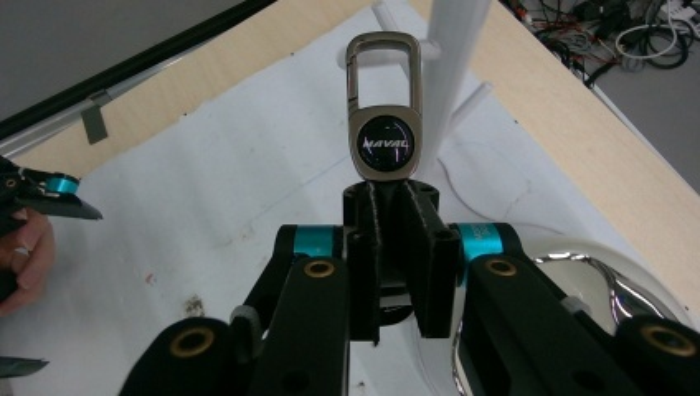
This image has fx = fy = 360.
The round badge: how wide?
Answer: 1.9 cm
How far away from the viewer does the round badge sit?
[A] 12.2 cm
[B] 5.6 cm
Answer: [A] 12.2 cm
